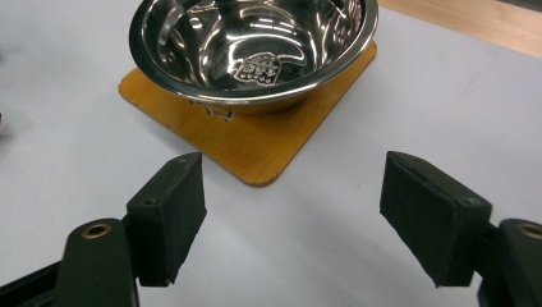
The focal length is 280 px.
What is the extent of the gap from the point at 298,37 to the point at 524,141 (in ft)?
0.501

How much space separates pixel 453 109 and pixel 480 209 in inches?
5.21

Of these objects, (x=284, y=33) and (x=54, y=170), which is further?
(x=284, y=33)

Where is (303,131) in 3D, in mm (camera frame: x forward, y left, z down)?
(168, -20, -13)

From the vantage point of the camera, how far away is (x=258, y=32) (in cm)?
20.6

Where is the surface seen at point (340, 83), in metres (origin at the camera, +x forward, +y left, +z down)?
(0.184, -0.047, -0.046)

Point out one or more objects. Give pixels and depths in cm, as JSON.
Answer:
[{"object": "square wooden board", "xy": [256, 154], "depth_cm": 16.3}, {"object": "shiny steel bowl", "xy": [256, 45], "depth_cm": 20.4}]

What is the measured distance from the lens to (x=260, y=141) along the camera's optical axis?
6.57 inches

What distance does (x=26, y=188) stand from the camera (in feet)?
0.553

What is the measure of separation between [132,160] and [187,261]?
74 millimetres

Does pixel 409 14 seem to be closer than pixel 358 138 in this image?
No

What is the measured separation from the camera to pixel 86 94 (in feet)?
0.670

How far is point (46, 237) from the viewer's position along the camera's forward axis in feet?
0.497

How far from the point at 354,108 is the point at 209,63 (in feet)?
0.351

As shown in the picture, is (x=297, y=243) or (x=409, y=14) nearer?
(x=297, y=243)

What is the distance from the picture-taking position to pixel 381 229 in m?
0.139

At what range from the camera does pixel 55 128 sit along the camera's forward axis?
0.190 metres

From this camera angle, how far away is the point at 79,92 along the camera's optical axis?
0.206 meters
